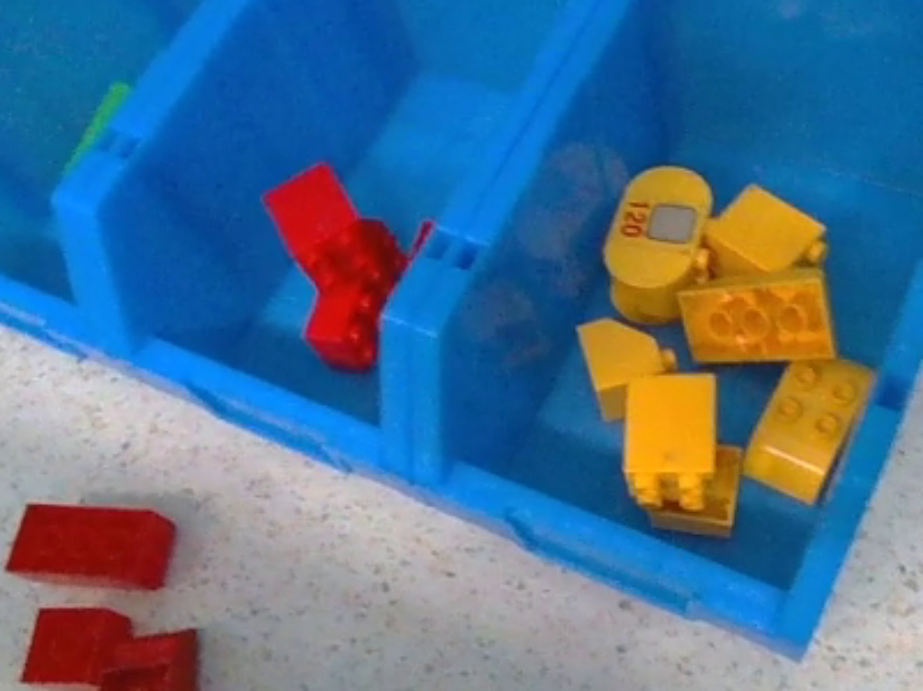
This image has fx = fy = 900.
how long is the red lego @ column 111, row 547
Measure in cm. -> ~6.9 centimetres
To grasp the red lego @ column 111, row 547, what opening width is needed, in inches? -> ~1.3 inches
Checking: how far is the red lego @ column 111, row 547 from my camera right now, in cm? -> ~38.3 centimetres
